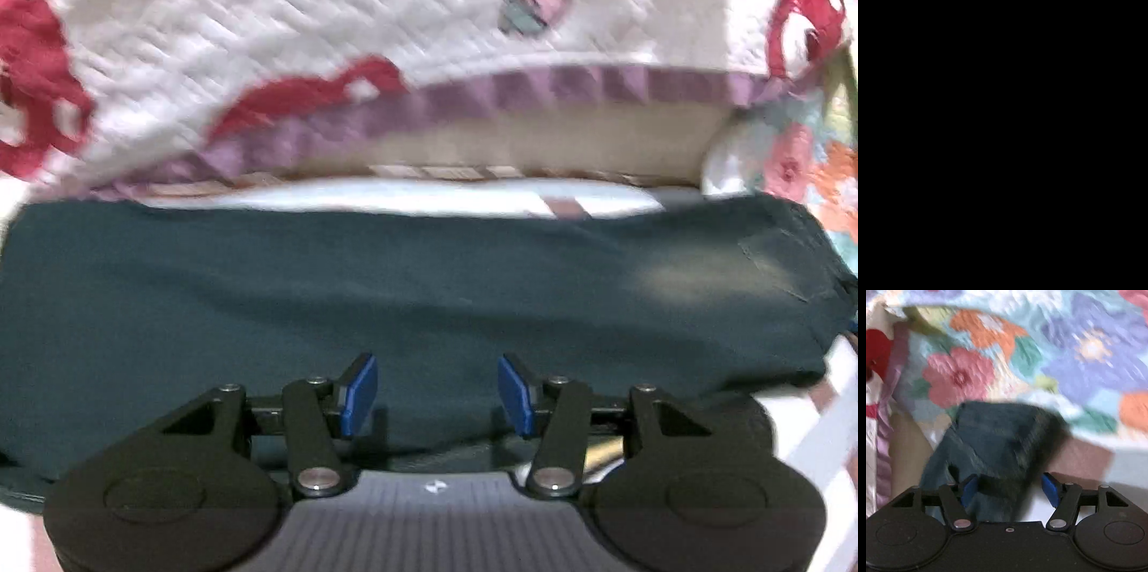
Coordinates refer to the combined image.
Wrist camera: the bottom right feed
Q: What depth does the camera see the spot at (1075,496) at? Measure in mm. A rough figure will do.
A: The camera is 77 millimetres from the spot at (1075,496).
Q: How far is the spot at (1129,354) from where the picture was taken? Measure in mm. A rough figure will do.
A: I'd estimate 120 millimetres.
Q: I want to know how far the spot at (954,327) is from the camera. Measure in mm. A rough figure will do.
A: It's 270 millimetres away.
